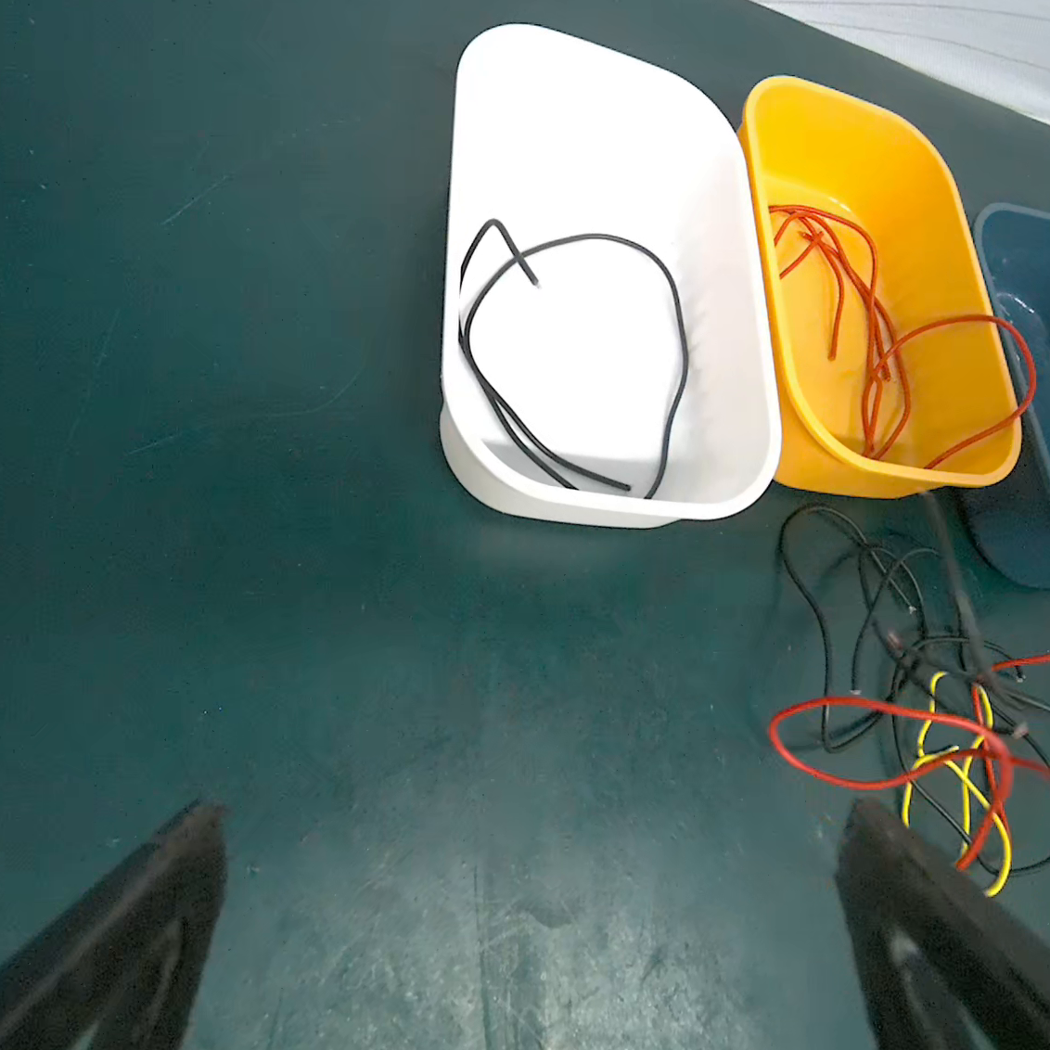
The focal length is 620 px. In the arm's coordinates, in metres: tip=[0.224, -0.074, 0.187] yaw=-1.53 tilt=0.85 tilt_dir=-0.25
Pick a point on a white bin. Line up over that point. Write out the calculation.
White bin: pixel (591, 143)
Spot straight below the gripper: (384, 770)
Offset right in the picture ≈ 0.098 m
Offset up in the picture ≈ 0.325 m
Picture right, in the arm's axes = (cos(yaw), sin(yaw)) = (cos(-1.53), sin(-1.53)) = (0.041, -0.999)
Picture up, in the arm's axes = (-sin(yaw), cos(yaw)) = (0.999, 0.041)
Move = offset right × picture right + offset up × picture up = 0.098 × (0.041, -0.999) + 0.325 × (0.999, 0.041) = (0.329, -0.085) m
Goal = tip + move = (0.224, -0.074) + (0.329, -0.085) = (0.553, -0.159) m
Distance to move = √(0.329² + (-0.085)²) = 0.340 m
Lined up before the move (within 0.02 m)? 0.340 ≥ 0.02, so no
